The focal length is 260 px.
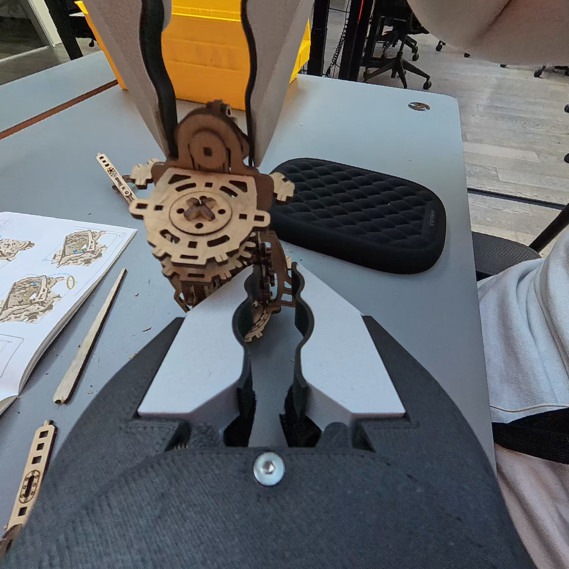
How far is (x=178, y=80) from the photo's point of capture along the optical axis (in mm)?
403

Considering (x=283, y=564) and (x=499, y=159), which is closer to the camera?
(x=283, y=564)

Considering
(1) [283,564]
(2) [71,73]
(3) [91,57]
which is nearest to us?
(1) [283,564]

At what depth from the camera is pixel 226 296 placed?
106 millimetres

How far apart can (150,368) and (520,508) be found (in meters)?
0.23

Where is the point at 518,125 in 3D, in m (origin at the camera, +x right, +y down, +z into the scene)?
(1.906, -1.293, 2.208)

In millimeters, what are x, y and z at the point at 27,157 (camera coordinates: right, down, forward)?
(-317, -154, 308)

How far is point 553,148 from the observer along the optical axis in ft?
6.49

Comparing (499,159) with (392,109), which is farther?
(499,159)

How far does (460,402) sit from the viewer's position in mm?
163

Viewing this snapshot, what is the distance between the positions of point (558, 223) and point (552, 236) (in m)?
0.04

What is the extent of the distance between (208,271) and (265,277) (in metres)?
0.05

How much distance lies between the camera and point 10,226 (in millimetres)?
236

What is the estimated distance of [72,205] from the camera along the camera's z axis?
0.848 feet

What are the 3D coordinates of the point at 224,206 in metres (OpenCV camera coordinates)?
(-0.025, -0.032, 0.105)

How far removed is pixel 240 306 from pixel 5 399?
165 millimetres

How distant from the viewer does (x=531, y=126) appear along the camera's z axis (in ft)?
7.22

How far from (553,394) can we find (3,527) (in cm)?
31.0

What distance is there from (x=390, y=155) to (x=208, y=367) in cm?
36.9

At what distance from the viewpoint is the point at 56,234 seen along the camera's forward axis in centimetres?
23.3

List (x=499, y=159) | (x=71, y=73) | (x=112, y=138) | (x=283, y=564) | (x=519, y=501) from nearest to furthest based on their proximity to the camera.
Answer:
(x=283, y=564) → (x=519, y=501) → (x=112, y=138) → (x=71, y=73) → (x=499, y=159)

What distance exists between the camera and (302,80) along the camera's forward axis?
0.51 m

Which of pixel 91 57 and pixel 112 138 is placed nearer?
pixel 112 138
